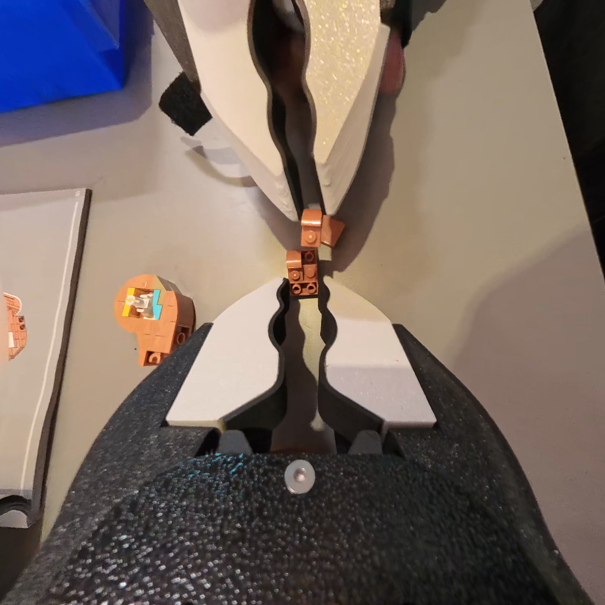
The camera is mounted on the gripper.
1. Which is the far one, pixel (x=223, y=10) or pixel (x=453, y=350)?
pixel (x=453, y=350)
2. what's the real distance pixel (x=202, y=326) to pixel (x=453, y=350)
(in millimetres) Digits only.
123
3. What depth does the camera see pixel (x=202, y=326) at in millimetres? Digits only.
92
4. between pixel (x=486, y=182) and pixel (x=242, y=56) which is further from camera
pixel (x=486, y=182)
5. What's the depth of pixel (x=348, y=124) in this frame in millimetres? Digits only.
85
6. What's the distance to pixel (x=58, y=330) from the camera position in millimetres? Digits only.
154
